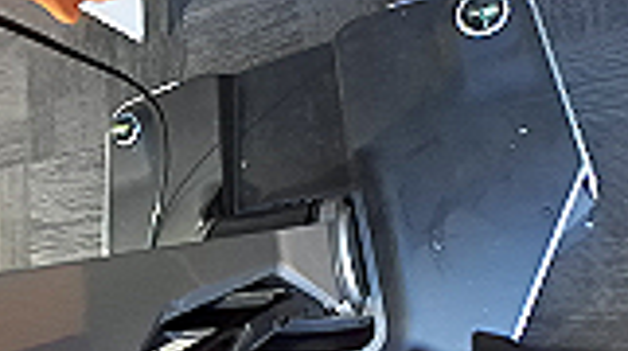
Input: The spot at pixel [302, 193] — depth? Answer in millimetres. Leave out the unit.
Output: 465
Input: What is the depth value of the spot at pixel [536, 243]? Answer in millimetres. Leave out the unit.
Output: 344
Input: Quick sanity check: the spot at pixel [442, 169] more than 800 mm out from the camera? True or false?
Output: False
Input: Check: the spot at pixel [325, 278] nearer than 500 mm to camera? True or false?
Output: True
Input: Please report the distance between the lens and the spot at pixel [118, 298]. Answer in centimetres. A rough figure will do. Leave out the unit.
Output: 13
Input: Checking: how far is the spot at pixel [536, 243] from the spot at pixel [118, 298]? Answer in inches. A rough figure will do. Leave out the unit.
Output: 15
